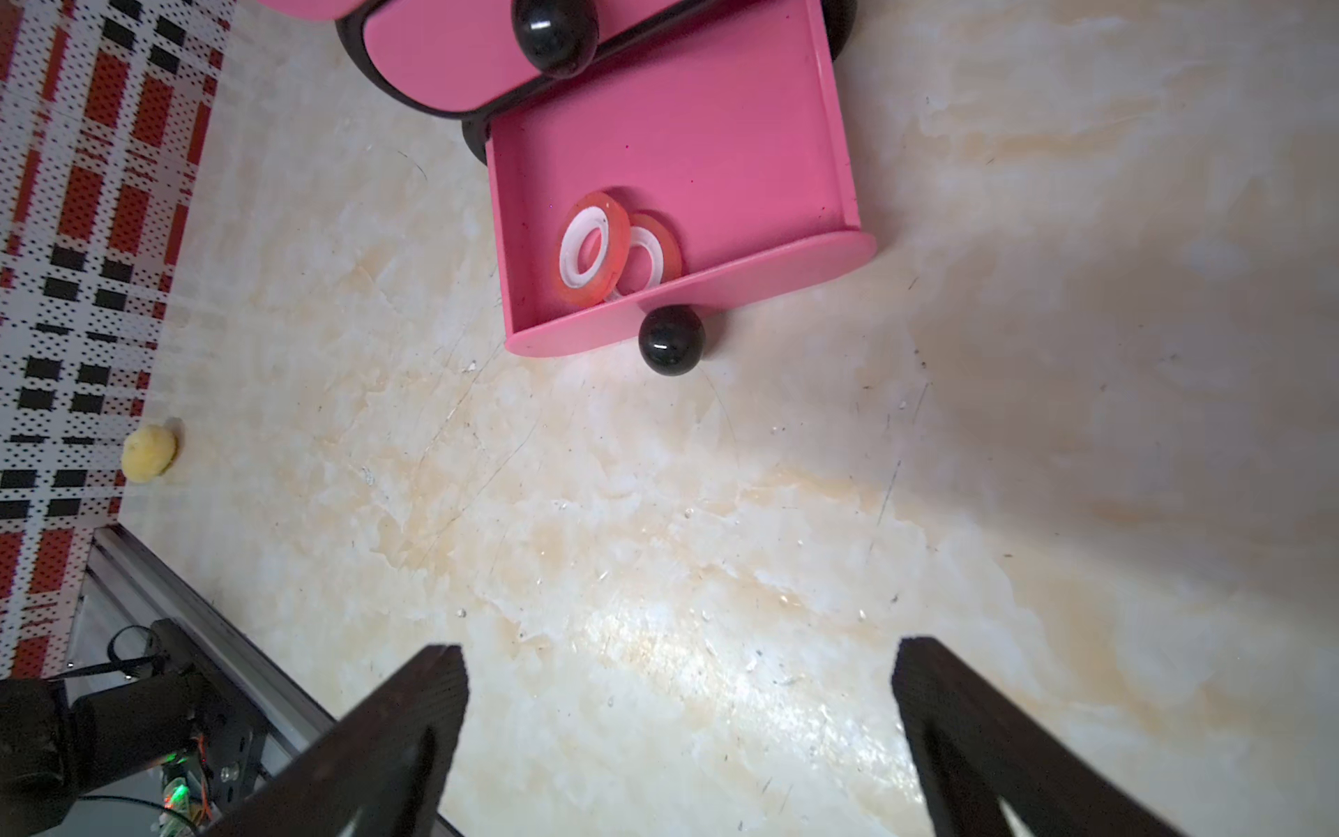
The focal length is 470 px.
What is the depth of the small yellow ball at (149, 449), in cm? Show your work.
Actual size: about 5.3 cm
Edge pixels: (149, 425), (149, 480)
Apparent size = 480 - 425 = 55 px
Distance from the camera = focal length * actual size / apparent size = 470 * 5.3 / 55 = 45.3 cm
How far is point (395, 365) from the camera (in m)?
0.339
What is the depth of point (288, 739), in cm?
34.1
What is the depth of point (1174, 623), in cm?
15.4
